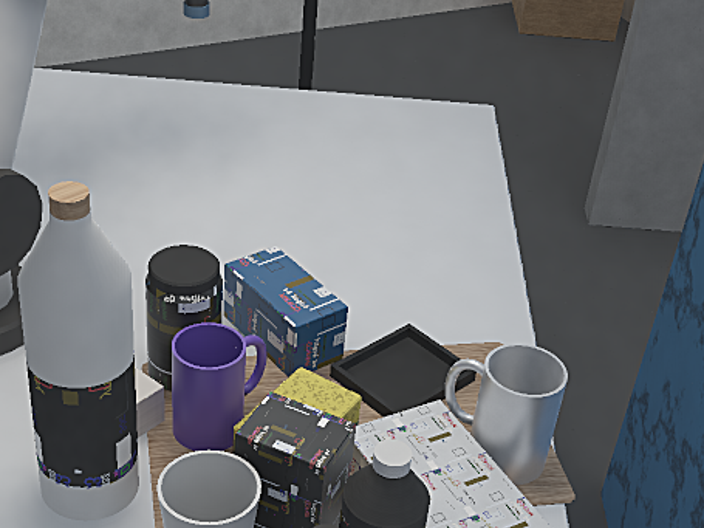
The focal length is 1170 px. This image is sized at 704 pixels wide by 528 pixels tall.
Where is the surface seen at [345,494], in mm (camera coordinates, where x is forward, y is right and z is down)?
(918, -5, 183)

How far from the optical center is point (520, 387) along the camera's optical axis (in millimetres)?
1121

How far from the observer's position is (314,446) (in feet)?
3.05

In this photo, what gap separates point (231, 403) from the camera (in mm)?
1073

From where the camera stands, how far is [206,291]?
110.2cm

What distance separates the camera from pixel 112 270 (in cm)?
90.1

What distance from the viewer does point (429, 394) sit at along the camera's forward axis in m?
1.17

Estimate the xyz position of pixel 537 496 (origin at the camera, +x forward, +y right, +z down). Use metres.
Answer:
(1.087, 0.174, 0.218)

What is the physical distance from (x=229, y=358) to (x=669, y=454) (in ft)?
3.22

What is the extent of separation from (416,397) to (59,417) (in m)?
0.39

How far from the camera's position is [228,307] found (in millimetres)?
1256

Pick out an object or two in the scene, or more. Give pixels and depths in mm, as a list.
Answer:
- tray (399,372): 1214 mm
- box (466,510): 1012 mm

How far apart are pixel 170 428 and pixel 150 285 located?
13.9 cm

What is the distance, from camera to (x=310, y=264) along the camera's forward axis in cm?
137.0
